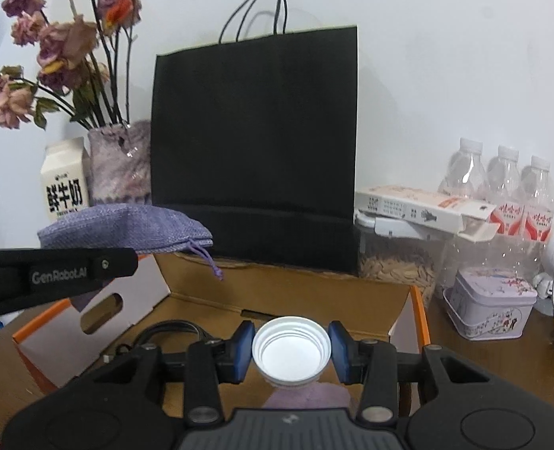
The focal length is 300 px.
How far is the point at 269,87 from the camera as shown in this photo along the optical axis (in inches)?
11.22

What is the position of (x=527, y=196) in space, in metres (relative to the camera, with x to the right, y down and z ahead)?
(0.352, -0.053, 0.305)

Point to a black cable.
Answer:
(168, 327)

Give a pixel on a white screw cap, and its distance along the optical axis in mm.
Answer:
(291,355), 118 mm

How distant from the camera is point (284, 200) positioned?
0.313m

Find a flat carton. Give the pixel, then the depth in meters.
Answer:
(422, 206), 0.267 meters

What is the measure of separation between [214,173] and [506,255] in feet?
1.312

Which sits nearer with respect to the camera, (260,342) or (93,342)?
(260,342)

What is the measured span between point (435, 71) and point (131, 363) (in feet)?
1.443

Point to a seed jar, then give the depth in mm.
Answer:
(398, 268), 316 mm

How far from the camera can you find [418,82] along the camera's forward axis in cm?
33.5

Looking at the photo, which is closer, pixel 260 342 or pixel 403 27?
pixel 260 342

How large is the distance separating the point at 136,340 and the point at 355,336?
0.799 feet

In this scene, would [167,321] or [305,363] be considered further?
[167,321]

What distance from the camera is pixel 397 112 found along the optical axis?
1.172 feet

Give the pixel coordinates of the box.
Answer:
(291,293)

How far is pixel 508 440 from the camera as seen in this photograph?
32mm

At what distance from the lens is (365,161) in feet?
1.281

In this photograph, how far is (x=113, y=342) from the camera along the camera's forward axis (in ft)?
0.908

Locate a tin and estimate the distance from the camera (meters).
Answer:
[490,307], 0.255 meters

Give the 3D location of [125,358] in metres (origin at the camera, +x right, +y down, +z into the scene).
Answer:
(-0.047, 0.040, 0.076)

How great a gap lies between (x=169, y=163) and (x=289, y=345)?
11.48 inches

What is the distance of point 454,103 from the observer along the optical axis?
328 millimetres
